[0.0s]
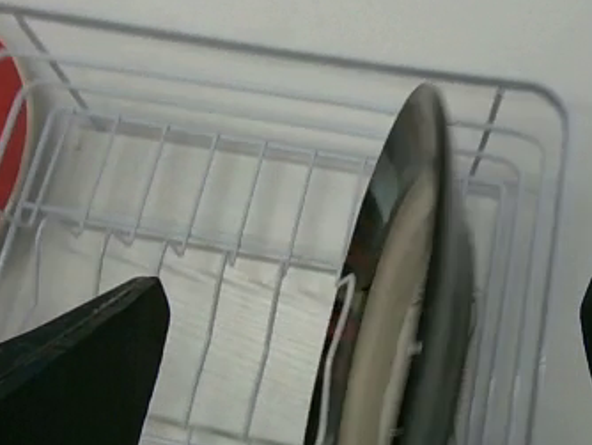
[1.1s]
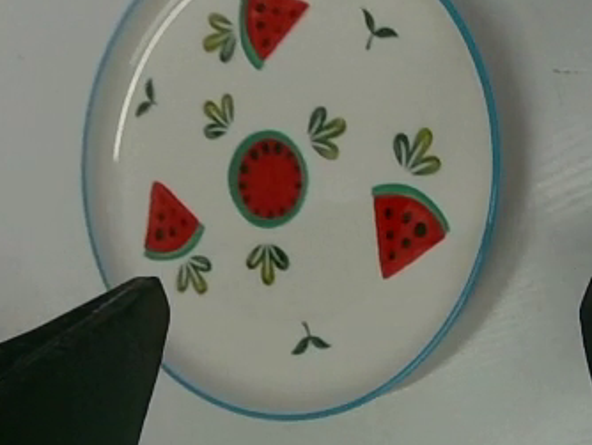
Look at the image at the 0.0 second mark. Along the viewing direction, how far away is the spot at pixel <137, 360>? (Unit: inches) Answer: 5.4 inches
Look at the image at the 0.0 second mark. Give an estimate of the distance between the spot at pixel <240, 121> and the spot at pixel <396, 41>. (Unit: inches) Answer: 4.3 inches
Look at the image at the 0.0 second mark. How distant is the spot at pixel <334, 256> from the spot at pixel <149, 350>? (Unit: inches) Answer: 10.4 inches
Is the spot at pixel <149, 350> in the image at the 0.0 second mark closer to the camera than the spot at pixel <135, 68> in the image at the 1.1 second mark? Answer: Yes
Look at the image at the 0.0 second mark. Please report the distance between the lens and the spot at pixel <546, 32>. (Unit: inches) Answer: 16.5 inches
